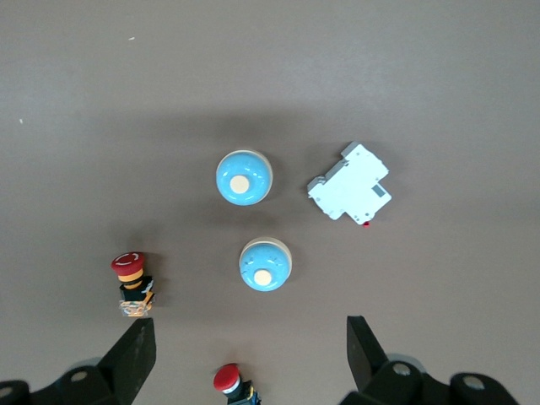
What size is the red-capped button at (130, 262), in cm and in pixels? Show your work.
True size ≈ 3.7 cm
Edge pixels: (114, 270), (143, 256)
Size in the image = √((143 − 114)² + (270 − 256)²) = 32 px
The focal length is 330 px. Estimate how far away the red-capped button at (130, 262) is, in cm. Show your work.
Distance from the camera = focal length × true size ÷ size in the image = 330 × 3.7 ÷ 32 = 38.2 cm
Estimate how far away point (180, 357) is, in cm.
46.2
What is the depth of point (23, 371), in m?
0.491
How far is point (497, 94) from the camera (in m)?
0.334
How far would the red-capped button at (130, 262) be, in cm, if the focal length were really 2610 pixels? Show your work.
Distance from the camera = focal length × true size ÷ size in the image = 2610 × 3.7 ÷ 32 = 301.8 cm
